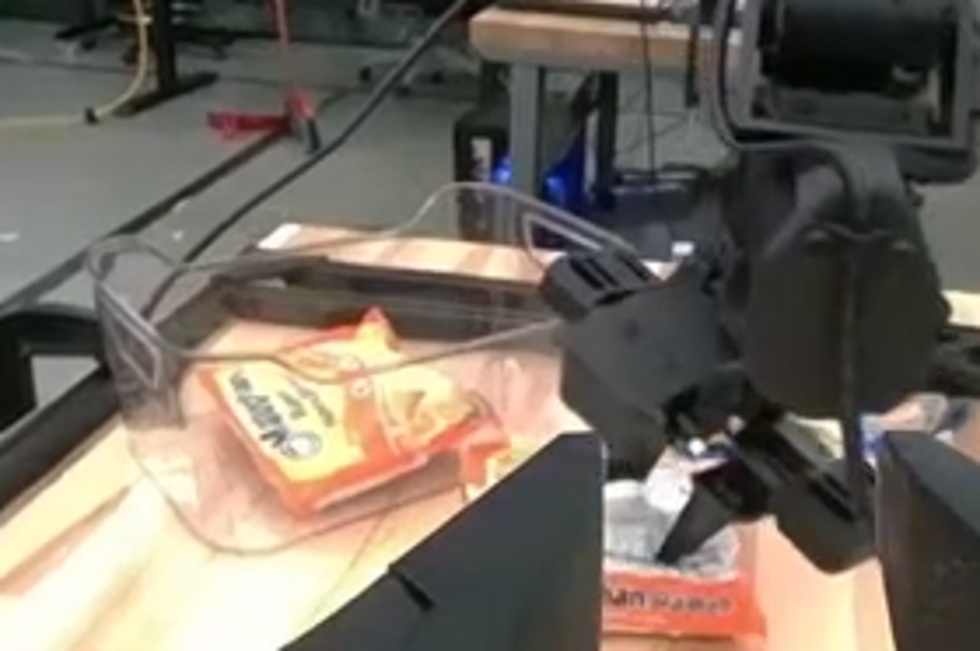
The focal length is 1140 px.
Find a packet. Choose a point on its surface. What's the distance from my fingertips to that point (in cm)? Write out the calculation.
Where the fingertips would meet: at (738, 486), depth ≈ 11.0 cm
Packet: at (348, 414), depth ≈ 55.0 cm
Forward = object depth - fingertip depth = 55.0 - 11.0 = 44.0 cm
Right of the fingertips ≈ -14.9 cm
Down from the fingertips ≈ 4.2 cm
Total distance = √(forward² + right² + down²) = √(44.0² + (-14.9)² + 4.2²) = 46.6 cm
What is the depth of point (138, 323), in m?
0.552
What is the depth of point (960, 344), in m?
0.740
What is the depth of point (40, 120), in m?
4.179
